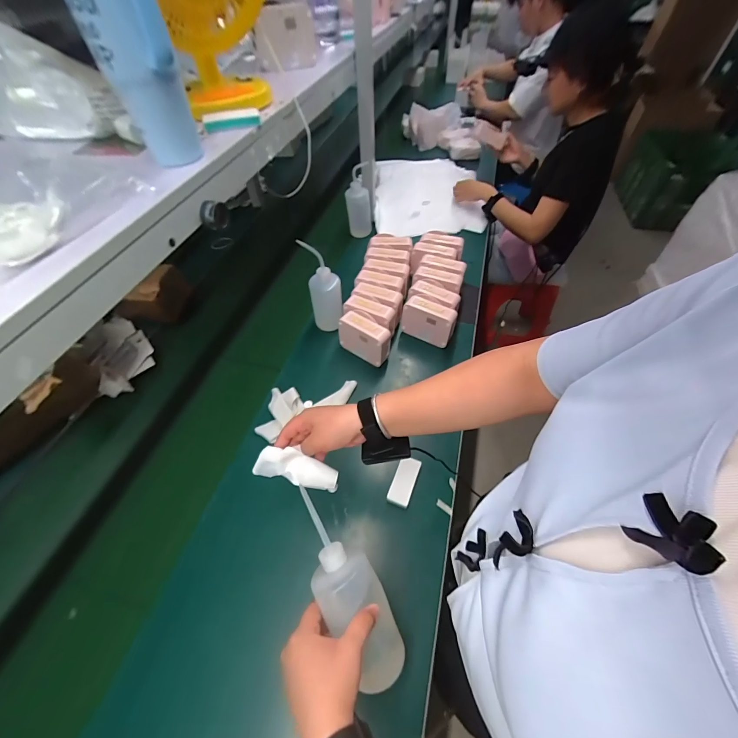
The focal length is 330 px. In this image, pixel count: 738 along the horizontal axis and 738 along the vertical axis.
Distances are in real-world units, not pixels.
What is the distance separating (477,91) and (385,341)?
67.52 inches

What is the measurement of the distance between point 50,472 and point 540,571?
961 mm

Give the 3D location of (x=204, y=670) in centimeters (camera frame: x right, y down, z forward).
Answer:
(-25.3, 46.3, 51.0)

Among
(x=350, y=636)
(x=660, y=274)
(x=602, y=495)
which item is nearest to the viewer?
(x=602, y=495)

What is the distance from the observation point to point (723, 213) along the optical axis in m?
1.335

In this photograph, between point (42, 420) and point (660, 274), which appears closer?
point (42, 420)

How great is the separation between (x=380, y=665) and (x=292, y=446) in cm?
29.3

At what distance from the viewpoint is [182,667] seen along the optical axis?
1.668 feet

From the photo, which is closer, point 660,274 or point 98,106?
point 98,106

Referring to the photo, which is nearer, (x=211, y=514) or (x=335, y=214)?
(x=211, y=514)

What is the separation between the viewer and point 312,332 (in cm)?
86.0

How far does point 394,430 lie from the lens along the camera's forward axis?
445mm

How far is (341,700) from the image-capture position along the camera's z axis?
31.7 cm

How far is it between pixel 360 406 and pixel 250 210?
3.602 ft

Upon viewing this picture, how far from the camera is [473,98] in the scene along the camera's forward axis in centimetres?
166.6

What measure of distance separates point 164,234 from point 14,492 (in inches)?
27.04

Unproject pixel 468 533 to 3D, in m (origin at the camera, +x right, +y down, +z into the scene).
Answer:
(0.110, 0.182, 0.368)

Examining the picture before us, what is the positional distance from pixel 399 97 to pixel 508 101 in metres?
0.725

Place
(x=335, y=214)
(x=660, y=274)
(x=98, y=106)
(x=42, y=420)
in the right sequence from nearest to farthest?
1. (x=98, y=106)
2. (x=42, y=420)
3. (x=335, y=214)
4. (x=660, y=274)

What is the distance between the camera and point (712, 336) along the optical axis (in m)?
0.208

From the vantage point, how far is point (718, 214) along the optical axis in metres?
1.350

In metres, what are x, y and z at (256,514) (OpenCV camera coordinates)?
(-0.220, 0.286, 0.652)

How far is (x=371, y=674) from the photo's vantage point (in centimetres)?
39.9
